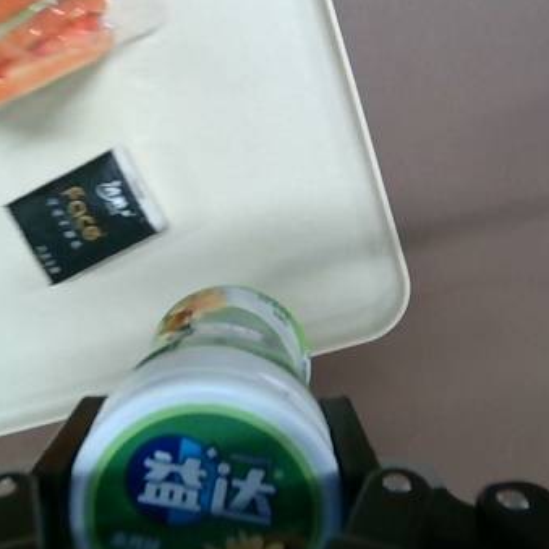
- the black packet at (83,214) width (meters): 0.07
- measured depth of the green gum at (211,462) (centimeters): 12
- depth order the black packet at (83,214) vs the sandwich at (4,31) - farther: black packet
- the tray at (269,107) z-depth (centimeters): 36
